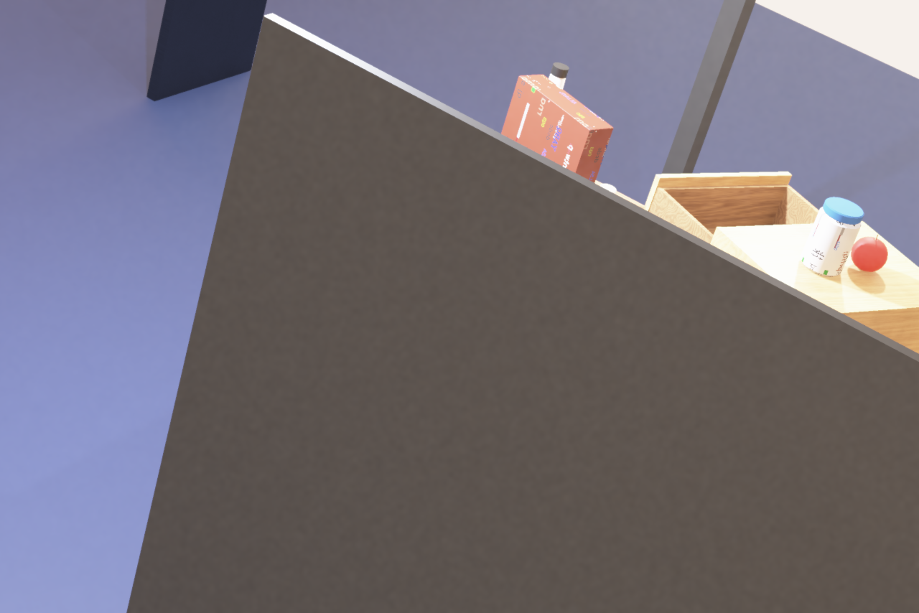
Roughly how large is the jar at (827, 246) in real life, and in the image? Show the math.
Actual span ≈ 12.9 cm
Opposite edges: (816, 273), (847, 200)
Span in the image = √((847 - 816)² + (273 - 200)²) = 79 px
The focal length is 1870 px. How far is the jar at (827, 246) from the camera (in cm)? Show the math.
Depth = focal length · actual span / span in the image = 1870 · 12.9 / 79 = 305.4 cm
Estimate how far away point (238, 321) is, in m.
2.84
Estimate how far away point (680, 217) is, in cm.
321.1
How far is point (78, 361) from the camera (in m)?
4.20
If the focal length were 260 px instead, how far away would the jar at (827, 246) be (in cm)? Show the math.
Depth = focal length · actual span / span in the image = 260 · 12.9 / 79 = 42.5 cm
